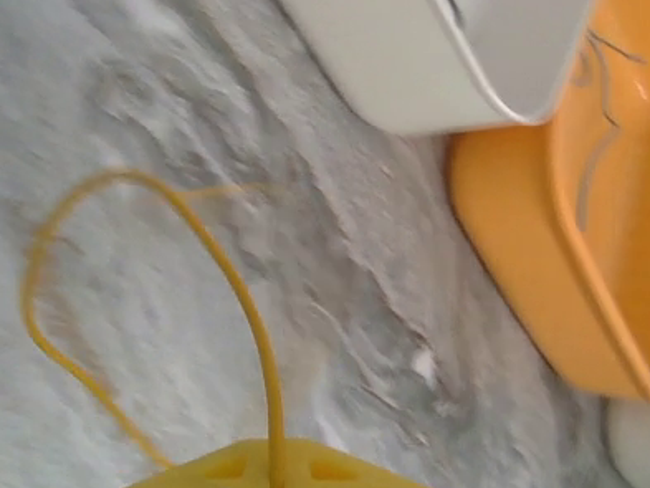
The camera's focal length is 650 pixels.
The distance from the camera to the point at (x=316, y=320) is 0.29 meters.
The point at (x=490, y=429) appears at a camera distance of 0.39 meters.
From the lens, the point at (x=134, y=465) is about 0.22 meters away.
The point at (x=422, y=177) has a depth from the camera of 0.36 meters.
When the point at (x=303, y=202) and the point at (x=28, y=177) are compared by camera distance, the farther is the point at (x=303, y=202).
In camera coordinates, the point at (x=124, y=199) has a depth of 0.22 meters.
